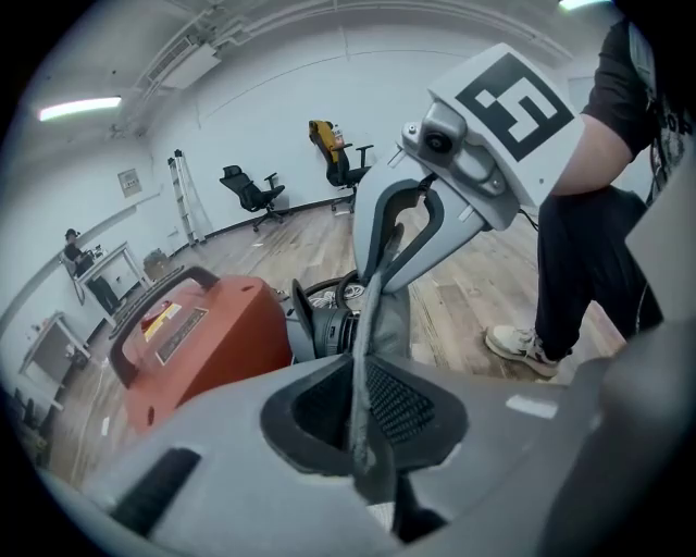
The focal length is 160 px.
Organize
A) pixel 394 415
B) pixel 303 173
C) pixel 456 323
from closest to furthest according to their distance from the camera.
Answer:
pixel 394 415 < pixel 456 323 < pixel 303 173

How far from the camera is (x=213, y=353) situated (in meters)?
0.075

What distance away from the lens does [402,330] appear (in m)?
0.139

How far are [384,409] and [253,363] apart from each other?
0.091m

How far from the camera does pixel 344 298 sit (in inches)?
29.22

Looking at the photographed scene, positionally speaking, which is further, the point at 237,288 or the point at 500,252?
the point at 500,252

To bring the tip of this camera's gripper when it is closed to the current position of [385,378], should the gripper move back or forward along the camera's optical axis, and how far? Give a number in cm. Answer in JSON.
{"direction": "back", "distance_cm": 3.2}

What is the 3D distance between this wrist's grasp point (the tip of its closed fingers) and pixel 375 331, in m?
0.025

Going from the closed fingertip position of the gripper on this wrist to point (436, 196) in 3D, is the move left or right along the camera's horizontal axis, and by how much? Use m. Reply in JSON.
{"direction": "right", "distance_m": 0.051}

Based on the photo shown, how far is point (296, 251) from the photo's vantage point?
4.353 ft

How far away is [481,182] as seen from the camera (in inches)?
3.27

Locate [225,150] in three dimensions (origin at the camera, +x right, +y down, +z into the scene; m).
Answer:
(-2.167, -2.134, 1.933)

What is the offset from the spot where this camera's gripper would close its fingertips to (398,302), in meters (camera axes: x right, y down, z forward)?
(0.033, -0.029, 0.035)

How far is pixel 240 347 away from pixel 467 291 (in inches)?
31.51

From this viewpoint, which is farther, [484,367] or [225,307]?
[484,367]

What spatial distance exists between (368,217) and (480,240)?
1207mm

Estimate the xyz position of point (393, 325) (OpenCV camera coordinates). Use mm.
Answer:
(34, 43, 137)

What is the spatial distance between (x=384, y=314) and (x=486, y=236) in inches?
51.33

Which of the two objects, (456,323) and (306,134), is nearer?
(456,323)

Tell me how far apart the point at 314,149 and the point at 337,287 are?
7.858 ft

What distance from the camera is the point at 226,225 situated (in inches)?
110.92

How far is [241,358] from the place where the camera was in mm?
90

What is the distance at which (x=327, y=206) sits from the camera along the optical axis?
99.48 inches

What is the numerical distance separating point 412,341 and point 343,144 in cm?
215.8

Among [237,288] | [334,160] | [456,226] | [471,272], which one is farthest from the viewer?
[334,160]

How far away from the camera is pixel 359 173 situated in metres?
1.868

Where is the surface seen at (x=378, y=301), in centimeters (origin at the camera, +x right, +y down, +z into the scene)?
(2.1, 2.1, 13.7)
